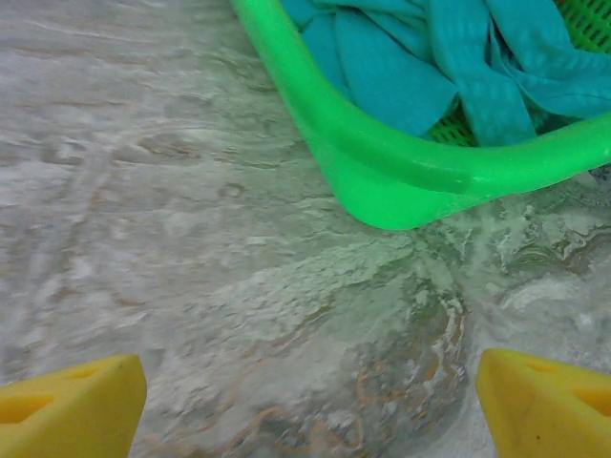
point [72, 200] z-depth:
204 millimetres
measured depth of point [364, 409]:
162 millimetres
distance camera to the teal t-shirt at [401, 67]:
237 millimetres
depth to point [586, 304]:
197 millimetres
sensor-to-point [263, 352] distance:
171 millimetres
